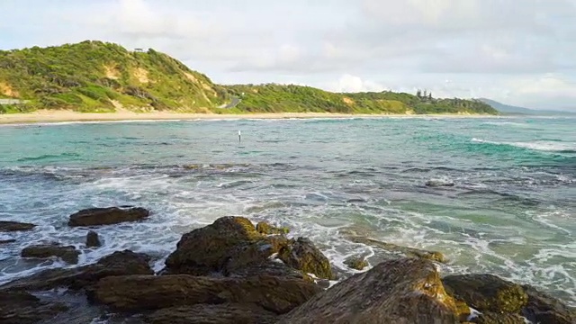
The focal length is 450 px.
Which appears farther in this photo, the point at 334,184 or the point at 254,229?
the point at 334,184

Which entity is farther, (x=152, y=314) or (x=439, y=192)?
(x=439, y=192)

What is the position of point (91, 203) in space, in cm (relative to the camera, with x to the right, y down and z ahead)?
(-649, 138, 1488)

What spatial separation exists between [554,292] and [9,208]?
14944 millimetres

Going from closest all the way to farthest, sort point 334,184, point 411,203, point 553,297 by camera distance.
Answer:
point 553,297, point 411,203, point 334,184

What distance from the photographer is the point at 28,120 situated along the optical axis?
60594mm

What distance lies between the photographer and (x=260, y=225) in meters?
10.4

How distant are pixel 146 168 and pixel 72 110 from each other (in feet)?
184

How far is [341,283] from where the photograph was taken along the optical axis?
4.95 m

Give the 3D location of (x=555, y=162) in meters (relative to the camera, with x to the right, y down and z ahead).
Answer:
(15.58, 0.03, 26.23)

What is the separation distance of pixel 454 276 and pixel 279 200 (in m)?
8.80

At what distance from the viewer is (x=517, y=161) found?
87.9ft

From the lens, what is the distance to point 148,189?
57.4ft

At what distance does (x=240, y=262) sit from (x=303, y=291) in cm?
189

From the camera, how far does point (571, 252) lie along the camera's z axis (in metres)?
10.2

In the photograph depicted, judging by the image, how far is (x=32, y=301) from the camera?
22.7 feet

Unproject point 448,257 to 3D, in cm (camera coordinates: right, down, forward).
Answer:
(349, 208, 980)

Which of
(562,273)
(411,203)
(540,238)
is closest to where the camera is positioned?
(562,273)

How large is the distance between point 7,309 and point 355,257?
6291 mm

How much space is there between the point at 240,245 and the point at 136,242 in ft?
10.9

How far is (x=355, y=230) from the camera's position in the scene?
11.8 meters

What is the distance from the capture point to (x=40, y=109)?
6794 centimetres
